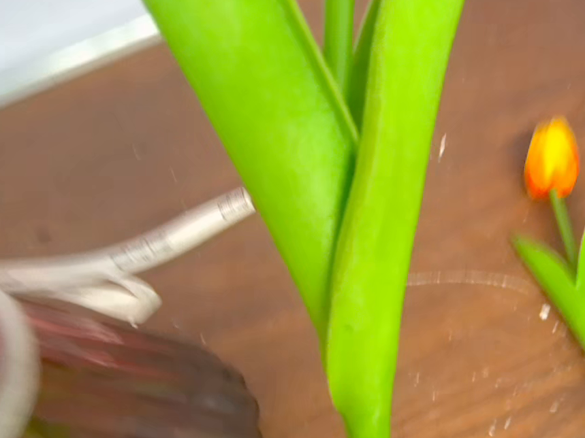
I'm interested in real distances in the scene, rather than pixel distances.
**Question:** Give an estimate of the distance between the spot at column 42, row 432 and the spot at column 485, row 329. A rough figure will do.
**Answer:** 24 centimetres

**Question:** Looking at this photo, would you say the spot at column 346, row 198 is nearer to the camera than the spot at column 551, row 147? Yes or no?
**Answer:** Yes

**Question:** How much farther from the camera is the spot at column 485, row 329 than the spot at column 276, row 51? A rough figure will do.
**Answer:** 20 centimetres

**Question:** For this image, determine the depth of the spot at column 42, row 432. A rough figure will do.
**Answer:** 13 centimetres

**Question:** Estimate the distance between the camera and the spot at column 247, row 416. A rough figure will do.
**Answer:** 24 centimetres

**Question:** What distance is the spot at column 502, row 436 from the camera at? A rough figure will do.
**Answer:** 24 centimetres

